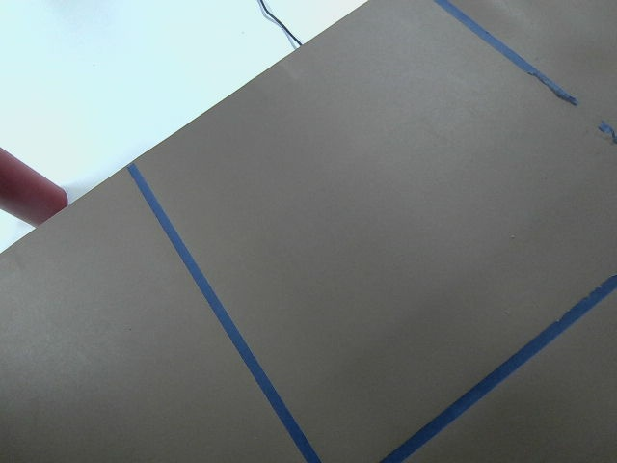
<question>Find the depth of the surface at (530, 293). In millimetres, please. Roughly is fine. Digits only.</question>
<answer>390</answer>
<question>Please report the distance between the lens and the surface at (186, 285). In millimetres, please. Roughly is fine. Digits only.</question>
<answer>445</answer>
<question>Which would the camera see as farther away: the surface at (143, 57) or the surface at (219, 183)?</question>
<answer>surface at (143, 57)</answer>
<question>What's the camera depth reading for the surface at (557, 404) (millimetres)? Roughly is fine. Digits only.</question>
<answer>356</answer>
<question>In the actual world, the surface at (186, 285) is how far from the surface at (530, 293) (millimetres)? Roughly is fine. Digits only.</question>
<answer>319</answer>
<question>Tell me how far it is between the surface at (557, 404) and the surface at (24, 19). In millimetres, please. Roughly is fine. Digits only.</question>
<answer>981</answer>
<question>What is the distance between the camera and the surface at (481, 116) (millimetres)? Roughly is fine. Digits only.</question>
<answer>459</answer>
